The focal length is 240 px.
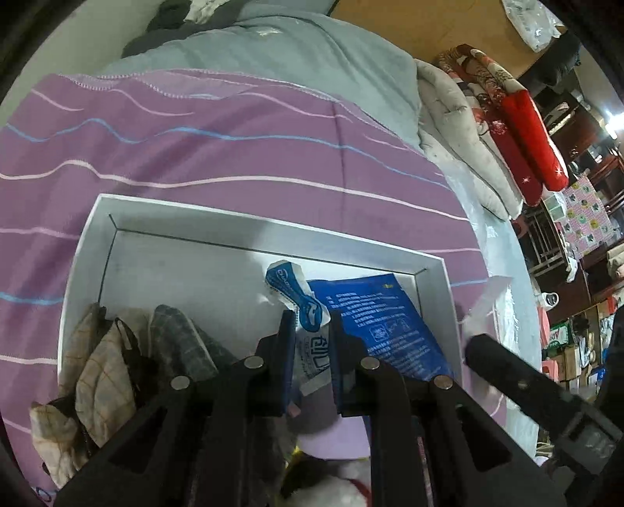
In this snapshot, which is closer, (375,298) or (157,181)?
(157,181)

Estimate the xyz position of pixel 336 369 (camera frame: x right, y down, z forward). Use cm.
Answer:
(1.0, 4.2, 8.3)

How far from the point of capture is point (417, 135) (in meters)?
0.490

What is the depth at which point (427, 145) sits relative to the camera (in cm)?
51.7

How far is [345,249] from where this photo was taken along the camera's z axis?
166mm

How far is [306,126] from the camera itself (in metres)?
0.184

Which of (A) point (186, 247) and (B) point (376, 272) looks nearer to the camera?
(A) point (186, 247)

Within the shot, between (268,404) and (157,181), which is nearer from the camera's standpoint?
(268,404)

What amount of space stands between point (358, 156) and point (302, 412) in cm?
20.0

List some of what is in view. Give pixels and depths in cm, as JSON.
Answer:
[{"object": "crinkled white-and-blue plastic packet", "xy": [308, 312], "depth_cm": 11.6}, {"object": "rigid white rectangular box", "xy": [249, 226], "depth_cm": 13.4}, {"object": "glossy blue printed pouch", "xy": [386, 319], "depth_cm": 15.8}]

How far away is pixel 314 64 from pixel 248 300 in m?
0.422

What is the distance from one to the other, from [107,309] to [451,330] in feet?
0.824

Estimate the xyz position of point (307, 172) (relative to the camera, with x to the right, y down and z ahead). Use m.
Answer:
(-0.001, -0.063, 0.173)

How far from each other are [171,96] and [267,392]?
225 millimetres

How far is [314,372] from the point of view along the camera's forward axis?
0.376ft

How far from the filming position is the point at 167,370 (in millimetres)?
81

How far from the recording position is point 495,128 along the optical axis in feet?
1.289

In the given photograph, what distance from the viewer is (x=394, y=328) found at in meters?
0.155
